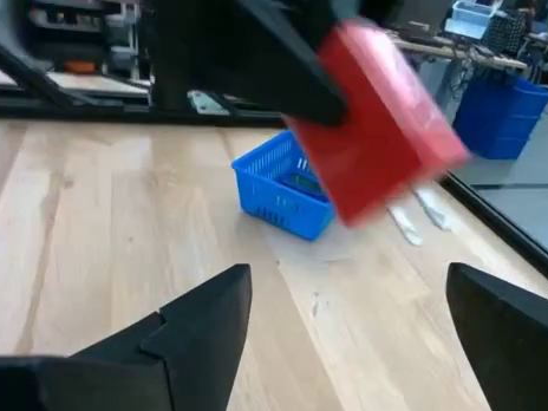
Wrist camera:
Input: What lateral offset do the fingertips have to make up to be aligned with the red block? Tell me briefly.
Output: The off-center distance of the red block from the gripper centerline is 1.5 centimeters right.
